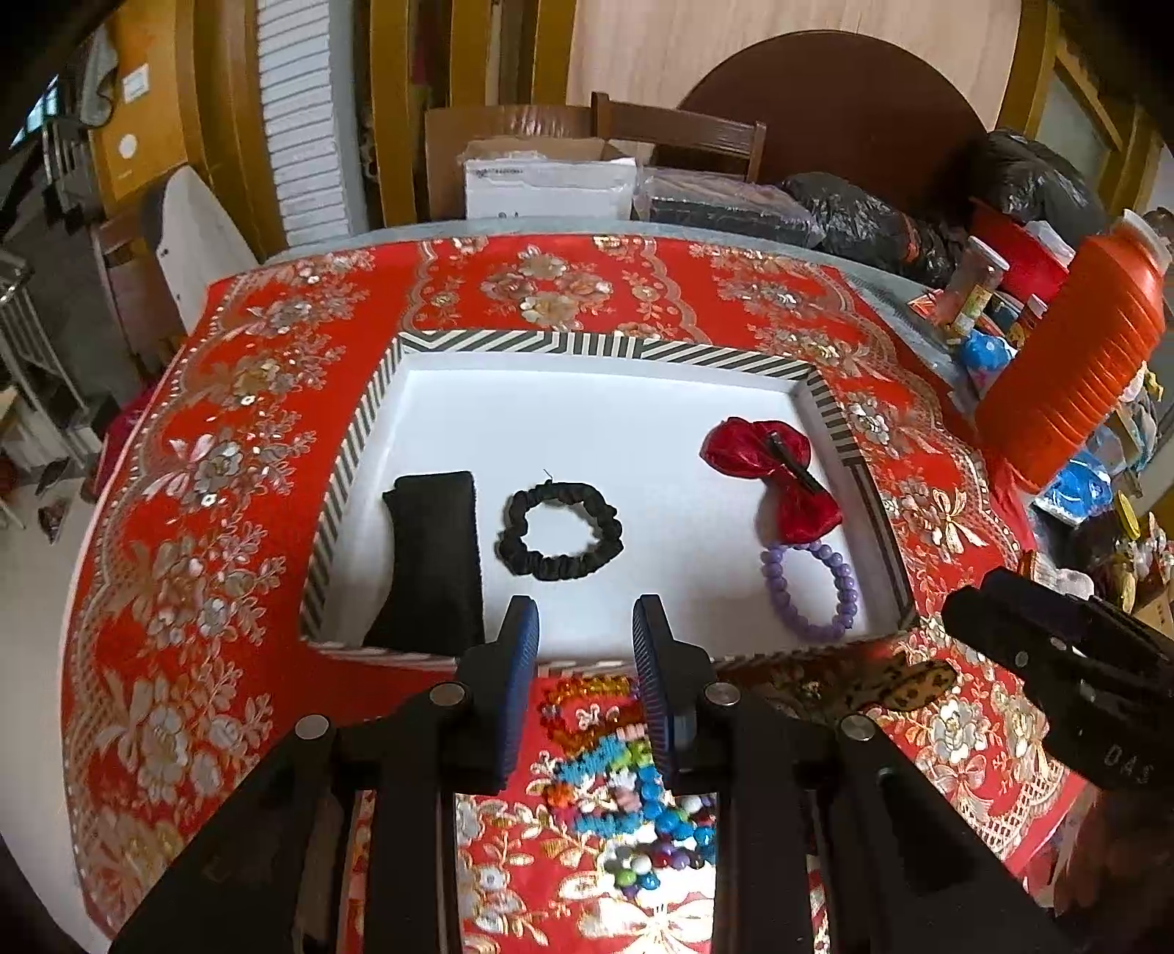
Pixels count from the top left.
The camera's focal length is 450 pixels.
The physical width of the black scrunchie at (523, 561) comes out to 64 millimetres.
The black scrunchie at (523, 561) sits 234 millimetres from the camera.
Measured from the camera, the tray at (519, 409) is 308 millimetres away.
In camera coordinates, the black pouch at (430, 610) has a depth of 191 millimetres.
